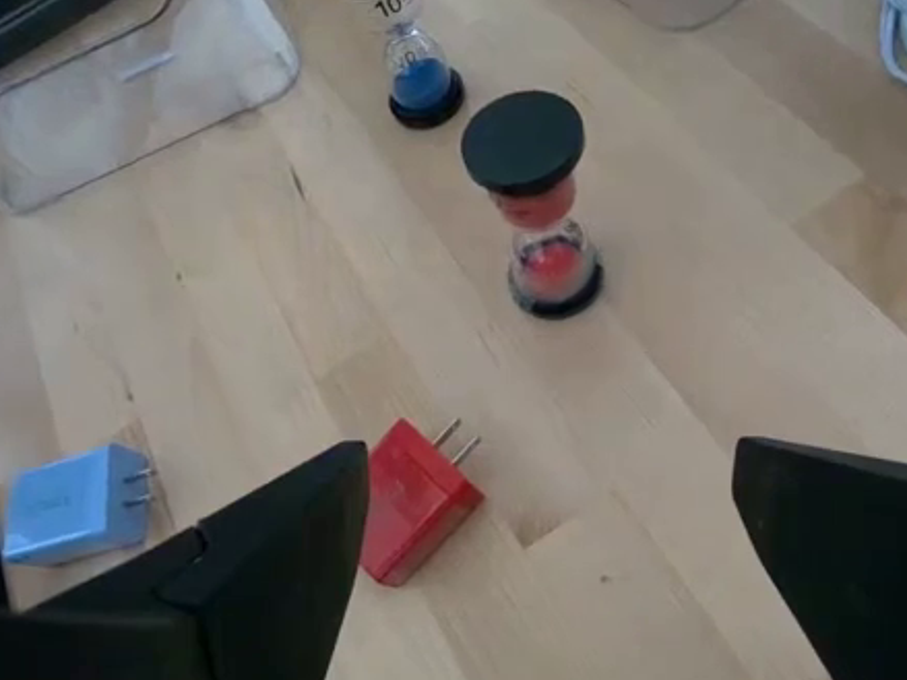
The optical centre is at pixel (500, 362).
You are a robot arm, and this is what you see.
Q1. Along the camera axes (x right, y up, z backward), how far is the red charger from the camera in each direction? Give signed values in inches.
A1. (-1.2, -2.2, -10.9)

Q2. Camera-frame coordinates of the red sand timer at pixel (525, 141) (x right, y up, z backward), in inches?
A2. (0.4, 3.1, -9.7)

